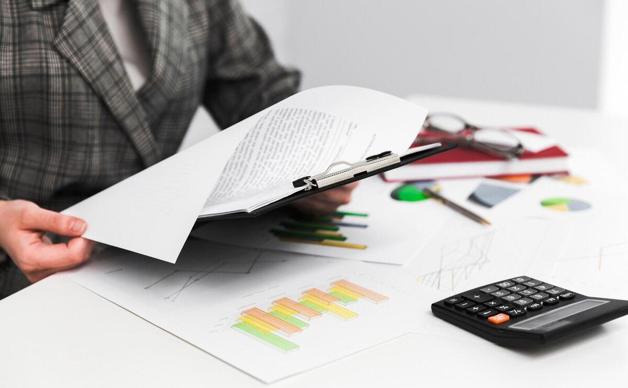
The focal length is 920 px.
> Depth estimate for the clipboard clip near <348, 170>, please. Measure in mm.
Its depth is about 744 mm.
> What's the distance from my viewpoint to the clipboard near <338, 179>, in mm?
Roughly 739 mm from the viewpoint.
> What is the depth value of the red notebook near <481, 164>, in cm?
About 100.8 cm from the camera.
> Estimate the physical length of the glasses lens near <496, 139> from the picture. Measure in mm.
Roughly 53 mm at its longest.
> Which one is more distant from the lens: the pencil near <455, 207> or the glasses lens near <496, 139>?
I think the glasses lens.
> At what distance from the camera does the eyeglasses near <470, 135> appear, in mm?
Around 1057 mm.
